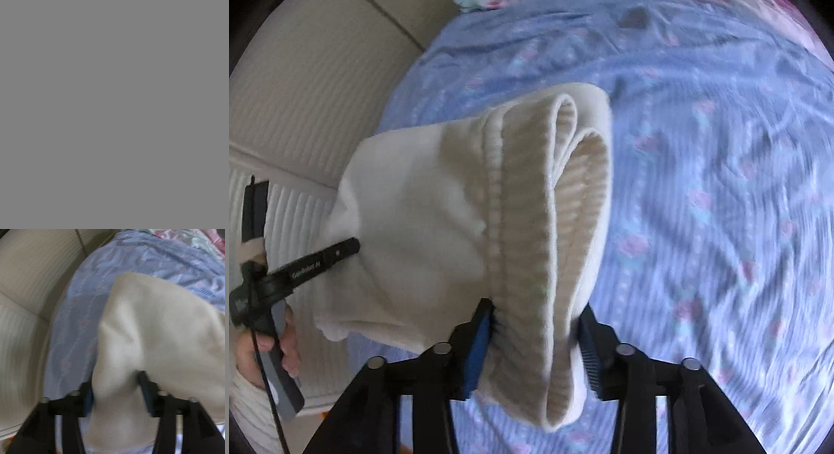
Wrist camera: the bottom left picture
**Question:** Say the depth of the spot at pixel (124, 361). Use a full sentence.
**Answer:** The range from the camera to the spot at pixel (124, 361) is 10.5 centimeters.

**Question:** The spot at pixel (107, 410) — depth? Use a full sentence.
**Answer:** The distance from the camera to the spot at pixel (107, 410) is 9.2 centimeters.

**Question:** What distance separates the spot at pixel (67, 362) from the camera? Use a full sentence.
**Answer:** The distance between the camera and the spot at pixel (67, 362) comes out to 18.3 centimeters.

**Question:** Range to the spot at pixel (147, 316)? Use a full sentence.
**Answer:** The scene depth at the spot at pixel (147, 316) is 11.3 centimeters.

**Question:** Find the distance between the spot at pixel (164, 264) and the camera. Use a full sentence.
**Answer:** Looking through the camera, the spot at pixel (164, 264) is about 17.5 centimeters away.

**Question:** distance from camera to the spot at pixel (110, 366)? Use a full sentence.
**Answer:** The distance between the lens and the spot at pixel (110, 366) is 10.0 centimeters.

**Question:** Give me the direct distance from the spot at pixel (164, 264) to the spot at pixel (194, 368). Use a full sentence.
**Answer:** The spot at pixel (164, 264) and the spot at pixel (194, 368) are 22.6 centimeters apart.

